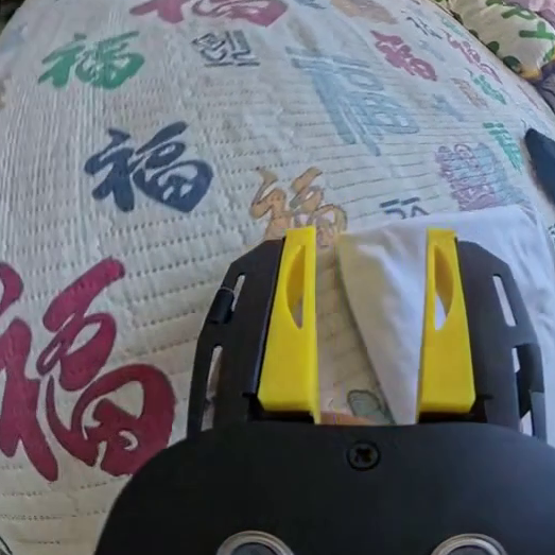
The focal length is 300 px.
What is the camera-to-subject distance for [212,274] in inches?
7.28

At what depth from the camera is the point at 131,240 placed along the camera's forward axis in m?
0.177

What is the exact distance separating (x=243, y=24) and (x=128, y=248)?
29.8cm

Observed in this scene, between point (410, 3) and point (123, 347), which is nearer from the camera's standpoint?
point (123, 347)

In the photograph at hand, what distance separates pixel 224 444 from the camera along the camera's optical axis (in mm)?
59

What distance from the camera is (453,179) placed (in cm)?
28.2

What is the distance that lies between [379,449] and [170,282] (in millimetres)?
152

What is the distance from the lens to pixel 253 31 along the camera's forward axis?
278 millimetres

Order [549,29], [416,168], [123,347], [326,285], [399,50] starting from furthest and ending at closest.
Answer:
[549,29], [399,50], [416,168], [326,285], [123,347]

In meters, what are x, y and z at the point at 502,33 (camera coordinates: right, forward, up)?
(0.830, 0.665, 0.963)

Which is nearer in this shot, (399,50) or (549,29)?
(399,50)

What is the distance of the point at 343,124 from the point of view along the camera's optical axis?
10.18 inches

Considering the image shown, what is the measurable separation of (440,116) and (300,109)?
237 mm

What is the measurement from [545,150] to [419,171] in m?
0.388

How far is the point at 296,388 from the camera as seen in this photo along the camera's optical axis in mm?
72

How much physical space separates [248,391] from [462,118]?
1.588 ft

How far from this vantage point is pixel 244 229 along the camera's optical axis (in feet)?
0.651

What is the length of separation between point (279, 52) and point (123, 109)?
183 millimetres

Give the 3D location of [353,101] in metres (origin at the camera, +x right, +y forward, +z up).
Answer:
(0.075, 0.282, 0.193)

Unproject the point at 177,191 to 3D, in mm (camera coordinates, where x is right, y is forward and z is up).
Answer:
(-69, 194, 54)

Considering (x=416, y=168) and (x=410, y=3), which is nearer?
(x=416, y=168)

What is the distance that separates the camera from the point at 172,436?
15.0cm

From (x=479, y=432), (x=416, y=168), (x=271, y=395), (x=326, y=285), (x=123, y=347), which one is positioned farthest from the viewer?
(x=416, y=168)
